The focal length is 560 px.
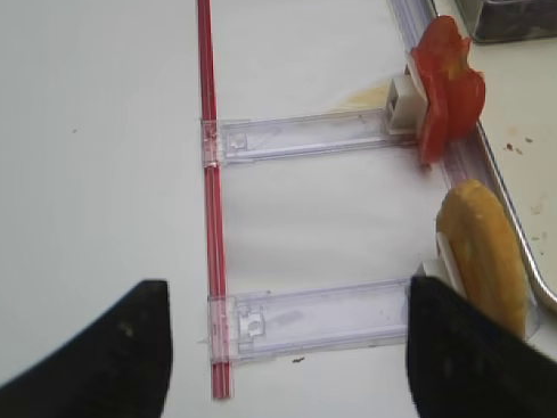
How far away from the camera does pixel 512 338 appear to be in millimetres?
90

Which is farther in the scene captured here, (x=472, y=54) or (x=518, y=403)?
(x=472, y=54)

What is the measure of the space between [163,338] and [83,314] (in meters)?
0.251

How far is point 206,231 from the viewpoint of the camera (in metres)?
0.369

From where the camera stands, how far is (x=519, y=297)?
0.815ft

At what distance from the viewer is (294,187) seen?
383 millimetres

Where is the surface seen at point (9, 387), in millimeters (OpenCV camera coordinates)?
(-36, 24, 77)

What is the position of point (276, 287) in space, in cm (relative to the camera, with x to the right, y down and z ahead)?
(-0.1, 4.8, 34.6)

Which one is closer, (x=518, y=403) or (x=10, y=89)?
(x=518, y=403)

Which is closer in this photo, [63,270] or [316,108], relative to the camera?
[63,270]

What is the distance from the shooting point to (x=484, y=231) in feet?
0.844

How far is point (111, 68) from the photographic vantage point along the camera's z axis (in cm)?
44.8

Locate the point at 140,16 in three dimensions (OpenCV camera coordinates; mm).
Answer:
(-119, -166, 479)

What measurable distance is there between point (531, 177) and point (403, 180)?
8.5cm

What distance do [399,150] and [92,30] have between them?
27.8 cm

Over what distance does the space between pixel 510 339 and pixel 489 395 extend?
0.014 m

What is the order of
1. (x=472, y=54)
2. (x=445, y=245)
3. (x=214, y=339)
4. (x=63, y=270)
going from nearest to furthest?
(x=445, y=245), (x=214, y=339), (x=63, y=270), (x=472, y=54)

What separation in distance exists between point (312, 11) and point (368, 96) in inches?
4.10

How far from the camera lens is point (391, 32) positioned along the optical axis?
45.5cm

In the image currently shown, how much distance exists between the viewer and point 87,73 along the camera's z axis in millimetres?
447

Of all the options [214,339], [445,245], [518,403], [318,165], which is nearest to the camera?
[518,403]

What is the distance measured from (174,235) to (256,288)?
0.220ft

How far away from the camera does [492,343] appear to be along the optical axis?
0.088m
